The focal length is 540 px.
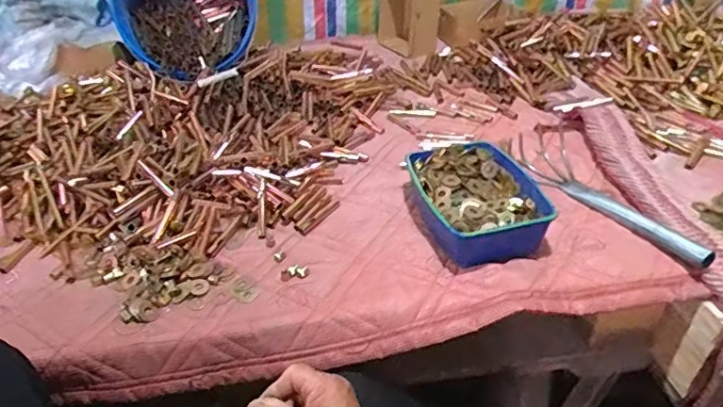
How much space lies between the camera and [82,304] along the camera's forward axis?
63.9 cm

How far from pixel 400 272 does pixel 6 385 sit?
0.460 meters

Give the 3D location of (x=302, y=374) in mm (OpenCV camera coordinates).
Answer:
(-53, 151, 472)

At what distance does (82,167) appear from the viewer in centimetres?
79.4

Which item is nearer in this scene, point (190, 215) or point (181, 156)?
point (190, 215)

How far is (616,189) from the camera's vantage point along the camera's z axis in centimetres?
81.1

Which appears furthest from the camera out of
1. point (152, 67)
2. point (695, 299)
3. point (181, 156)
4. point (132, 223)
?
point (152, 67)

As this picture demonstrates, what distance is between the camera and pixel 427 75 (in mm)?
1175

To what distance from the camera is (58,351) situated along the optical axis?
1.915 ft

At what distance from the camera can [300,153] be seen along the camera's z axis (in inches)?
34.23

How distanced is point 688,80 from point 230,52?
878 millimetres

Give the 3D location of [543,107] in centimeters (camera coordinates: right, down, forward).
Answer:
(34.4, -18.1, 104.4)

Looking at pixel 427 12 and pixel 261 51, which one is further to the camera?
pixel 427 12

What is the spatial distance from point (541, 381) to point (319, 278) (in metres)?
0.582

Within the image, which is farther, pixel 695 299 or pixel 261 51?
pixel 261 51

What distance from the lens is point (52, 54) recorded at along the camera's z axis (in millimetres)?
1074

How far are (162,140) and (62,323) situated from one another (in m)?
0.324

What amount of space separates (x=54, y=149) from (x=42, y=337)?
0.369 metres

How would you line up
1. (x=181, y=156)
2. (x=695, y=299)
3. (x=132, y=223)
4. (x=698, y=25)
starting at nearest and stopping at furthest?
(x=695, y=299)
(x=132, y=223)
(x=181, y=156)
(x=698, y=25)

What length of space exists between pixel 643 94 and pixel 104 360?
1.009m

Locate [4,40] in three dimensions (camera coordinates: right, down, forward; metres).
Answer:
(-0.695, -0.318, 1.021)

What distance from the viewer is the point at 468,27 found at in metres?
1.234

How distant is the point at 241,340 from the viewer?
613mm
